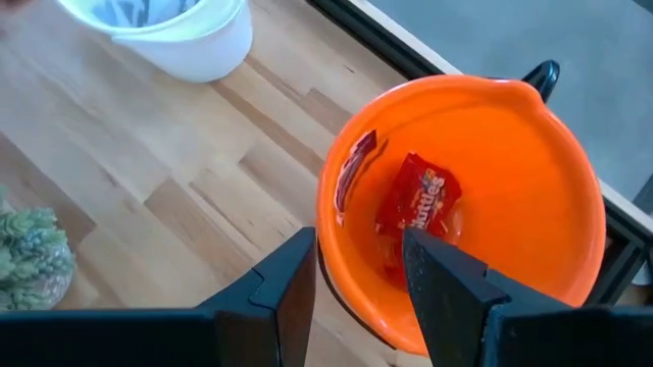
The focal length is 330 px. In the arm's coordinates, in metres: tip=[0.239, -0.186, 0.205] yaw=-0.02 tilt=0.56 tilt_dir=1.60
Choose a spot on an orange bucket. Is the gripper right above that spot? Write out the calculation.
Orange bucket: at (551, 184)
Going straight down, the gripper lands at: (352, 245)
Error right in the picture ≈ 0.129 m
Error up in the picture ≈ 0.039 m
Picture right, in the arm's axes = (cos(yaw), sin(yaw)) = (cos(-0.02), sin(-0.02)) = (1.000, -0.020)
Picture up, in the arm's axes = (-sin(yaw), cos(yaw)) = (0.020, 1.000)
Move = error right × picture right + error up × picture up = 0.129 × (1.000, -0.020) + 0.039 × (0.020, 1.000) = (0.130, 0.036) m
Target = tip + move = (0.239, -0.186) + (0.130, 0.036) = (0.369, -0.150) m
Distance to move = √(0.130² + 0.036²) = 0.135 m
Lined up (within 0.02 m)? 0.135 ≥ 0.02, so no
